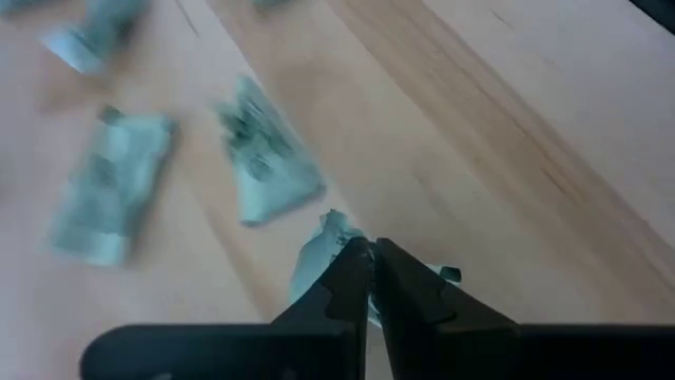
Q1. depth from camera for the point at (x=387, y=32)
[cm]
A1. About 14.4 cm

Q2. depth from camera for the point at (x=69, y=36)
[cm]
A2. About 14.2 cm

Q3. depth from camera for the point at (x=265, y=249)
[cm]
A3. About 12.2 cm

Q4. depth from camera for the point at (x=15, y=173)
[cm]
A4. About 14.1 cm

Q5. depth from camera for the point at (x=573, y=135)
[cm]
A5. About 12.4 cm

